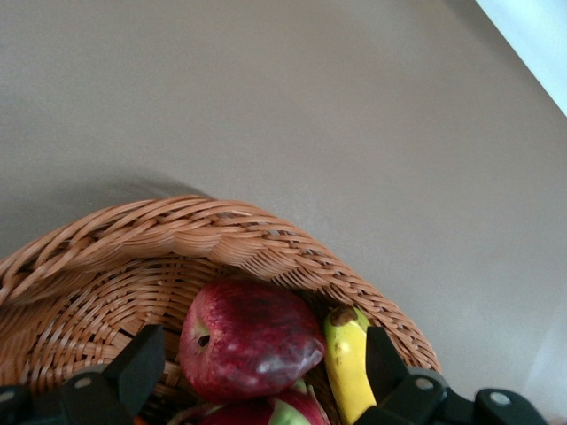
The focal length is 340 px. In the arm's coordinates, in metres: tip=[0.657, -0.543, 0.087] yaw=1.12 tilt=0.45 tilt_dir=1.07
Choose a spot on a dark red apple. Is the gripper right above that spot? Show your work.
Dark red apple: pixel (247, 341)
Where the gripper would land: (250, 329)
Error right in the picture: about -0.003 m
Error up in the picture: about -0.006 m
Picture right, in the arm's axes = (cos(yaw), sin(yaw)) = (cos(1.12), sin(1.12)) = (0.436, 0.900)
Picture up, in the arm's axes = (-sin(yaw), cos(yaw)) = (-0.900, 0.436)
Move = error right * picture right + error up * picture up = -0.003 * (0.436, 0.900) + (-0.006) * (-0.900, 0.436) = (0.004, -0.005) m
Goal = tip + move = (0.657, -0.543) + (0.004, -0.005) = (0.661, -0.548) m
Distance to move = sqrt(0.004^2 + (-0.005)^2) = 0.006 m
Lined up (within 0.02 m)? 0.006 < 0.02, so yes
